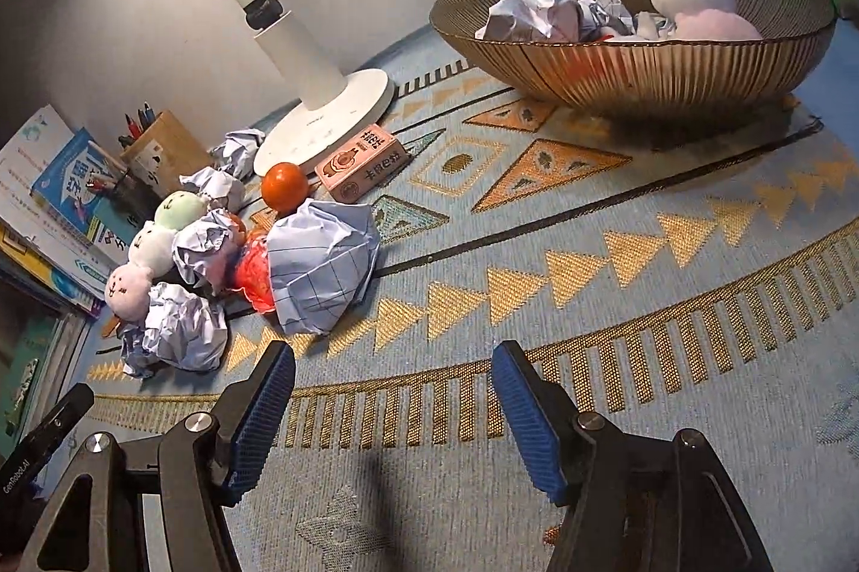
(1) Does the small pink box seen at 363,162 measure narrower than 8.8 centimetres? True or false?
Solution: True.
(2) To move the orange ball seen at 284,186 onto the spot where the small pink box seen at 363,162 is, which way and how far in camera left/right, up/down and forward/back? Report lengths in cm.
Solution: Right 6.1 centimetres, then up 0.9 centimetres, then back 3.2 centimetres.
